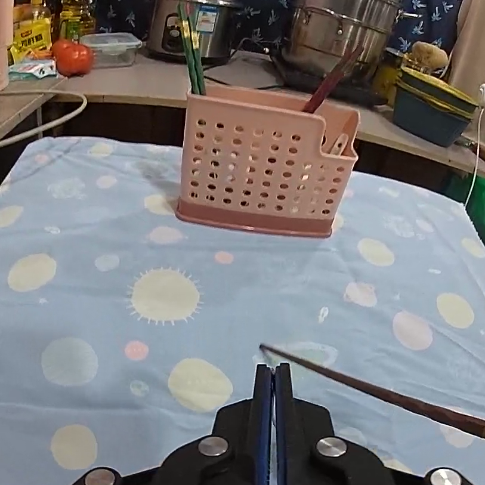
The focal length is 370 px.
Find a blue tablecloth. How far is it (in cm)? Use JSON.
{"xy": [64, 309], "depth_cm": 28.2}
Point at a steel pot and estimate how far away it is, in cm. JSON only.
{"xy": [348, 26], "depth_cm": 70.9}
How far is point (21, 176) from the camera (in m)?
0.403
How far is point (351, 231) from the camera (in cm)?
45.8
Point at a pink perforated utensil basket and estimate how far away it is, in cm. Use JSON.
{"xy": [264, 169], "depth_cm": 36.8}
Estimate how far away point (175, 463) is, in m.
0.071
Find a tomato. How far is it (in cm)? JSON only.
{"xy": [71, 57], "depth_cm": 61.3}
